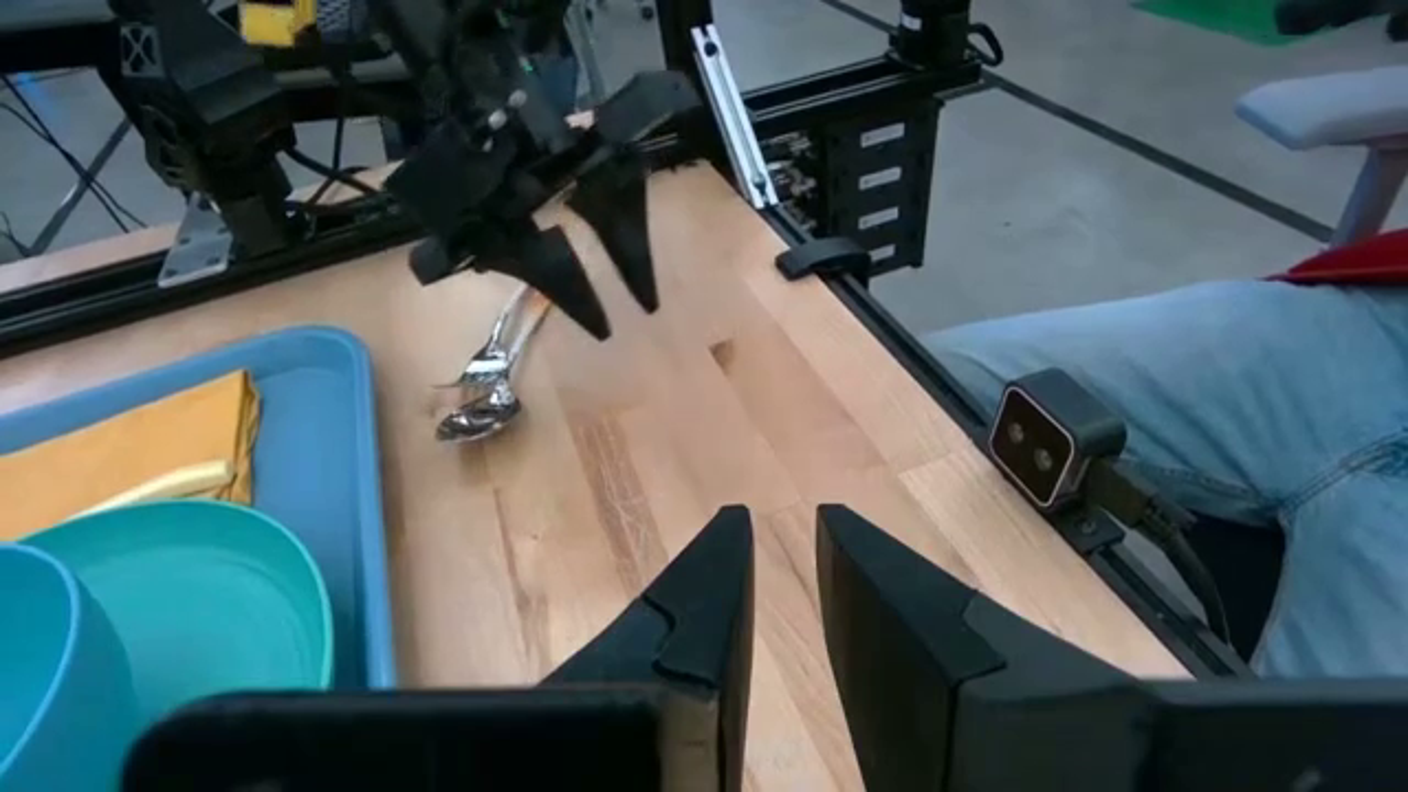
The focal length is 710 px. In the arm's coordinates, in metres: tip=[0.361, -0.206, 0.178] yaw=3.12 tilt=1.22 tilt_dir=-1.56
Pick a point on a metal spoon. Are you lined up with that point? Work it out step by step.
Metal spoon: at (476, 421)
Spot straight below the gripper: below the image
Gap right in the image ~ -0.155 m
Gap up in the image ~ 0.220 m
Image right, in the arm's axes = (cos(yaw), sin(yaw)) = (cos(3.12), sin(3.12)) = (-1.000, 0.022)
Image up, in the arm's axes = (-sin(yaw), cos(yaw)) = (-0.022, -1.000)
Move = gap right * image right + gap up * image up = -0.155 * (-1.000, 0.022) + 0.220 * (-0.022, -1.000) = (0.150, -0.223) m
New position = tip + move = (0.361, -0.206) + (0.150, -0.223) = (0.511, -0.429) m
Length of the move = sqrt(0.150**2 + (-0.223)**2) = 0.269 m
Lined up (within 0.02 m)? 0.269 >= 0.02, so no
